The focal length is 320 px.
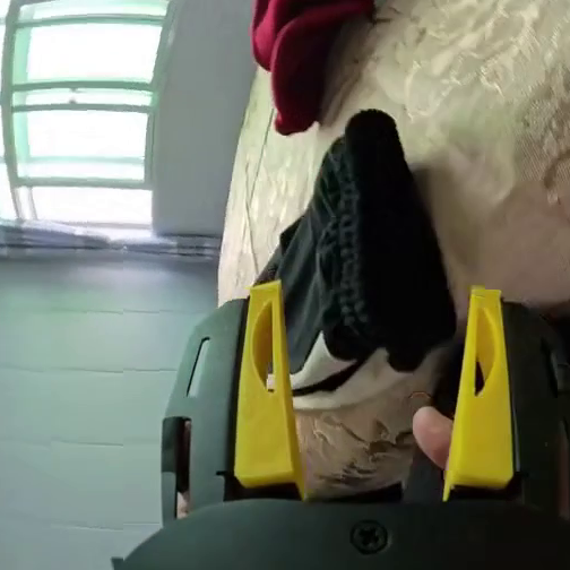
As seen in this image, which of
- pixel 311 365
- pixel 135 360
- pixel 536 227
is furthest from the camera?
pixel 135 360

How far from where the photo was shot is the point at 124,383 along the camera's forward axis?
3003 mm

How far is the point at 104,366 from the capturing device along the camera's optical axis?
120.59 inches

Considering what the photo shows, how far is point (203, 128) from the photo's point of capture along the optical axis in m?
2.97

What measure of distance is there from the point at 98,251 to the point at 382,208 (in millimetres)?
4366

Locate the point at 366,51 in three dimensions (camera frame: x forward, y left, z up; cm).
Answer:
(45.4, -11.1, 40.0)

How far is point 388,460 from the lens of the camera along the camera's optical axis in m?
0.49

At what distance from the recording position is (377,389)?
370 millimetres

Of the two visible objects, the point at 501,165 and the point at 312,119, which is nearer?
the point at 501,165

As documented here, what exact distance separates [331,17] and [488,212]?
0.52m

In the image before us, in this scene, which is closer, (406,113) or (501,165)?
(501,165)

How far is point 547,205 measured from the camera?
0.568ft

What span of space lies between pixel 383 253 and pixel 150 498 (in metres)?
3.08

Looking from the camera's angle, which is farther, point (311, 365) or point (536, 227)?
point (311, 365)

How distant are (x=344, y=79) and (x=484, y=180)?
45.0 centimetres

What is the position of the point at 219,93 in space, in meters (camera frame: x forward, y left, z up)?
(2.729, 0.697, 1.745)

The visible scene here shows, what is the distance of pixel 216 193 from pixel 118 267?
1.58 metres

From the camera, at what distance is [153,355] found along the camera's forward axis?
129.42 inches

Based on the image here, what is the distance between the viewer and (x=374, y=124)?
0.891 ft

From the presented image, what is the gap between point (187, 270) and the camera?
4.12 metres

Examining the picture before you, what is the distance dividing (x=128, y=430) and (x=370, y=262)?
3220 millimetres

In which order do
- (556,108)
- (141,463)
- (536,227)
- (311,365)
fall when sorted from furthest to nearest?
(141,463)
(311,365)
(536,227)
(556,108)

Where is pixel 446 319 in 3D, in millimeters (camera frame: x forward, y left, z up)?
(248, -137, -29)
